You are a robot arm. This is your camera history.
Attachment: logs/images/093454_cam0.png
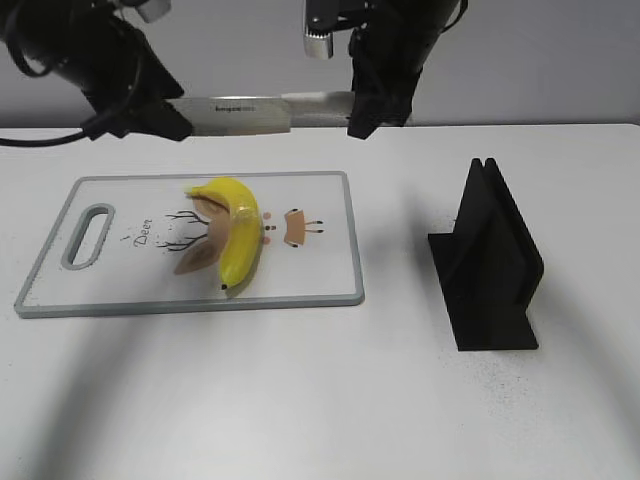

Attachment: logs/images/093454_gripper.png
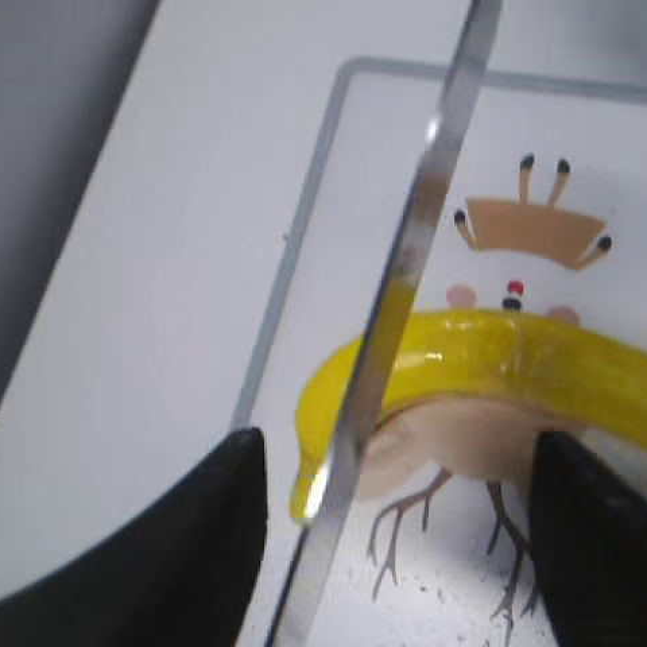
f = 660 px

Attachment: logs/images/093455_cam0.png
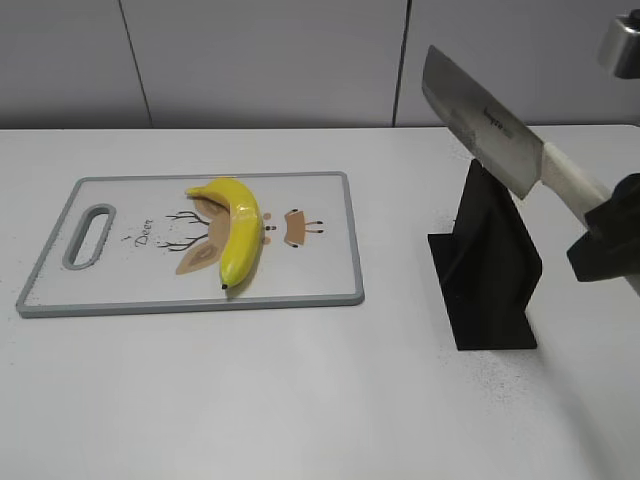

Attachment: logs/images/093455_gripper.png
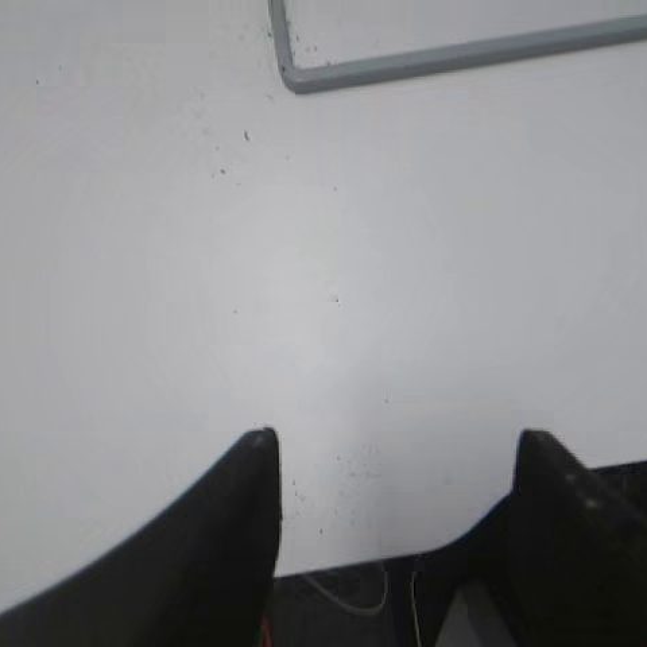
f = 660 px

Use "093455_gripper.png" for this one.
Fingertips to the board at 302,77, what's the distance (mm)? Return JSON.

{"answer_mm": 270}

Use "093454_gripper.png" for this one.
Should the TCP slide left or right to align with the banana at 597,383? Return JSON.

{"answer": "right"}

